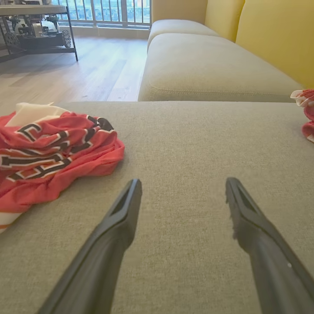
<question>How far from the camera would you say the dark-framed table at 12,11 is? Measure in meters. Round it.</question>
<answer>1.71 meters</answer>
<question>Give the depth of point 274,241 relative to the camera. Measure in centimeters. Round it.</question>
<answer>6 centimeters</answer>
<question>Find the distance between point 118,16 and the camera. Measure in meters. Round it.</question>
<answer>3.52 meters</answer>
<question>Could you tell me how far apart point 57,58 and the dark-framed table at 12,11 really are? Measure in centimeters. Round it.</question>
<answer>62 centimeters</answer>
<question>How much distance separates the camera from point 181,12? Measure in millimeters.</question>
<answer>2509 millimeters</answer>
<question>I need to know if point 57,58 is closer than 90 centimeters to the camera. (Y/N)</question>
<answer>N</answer>
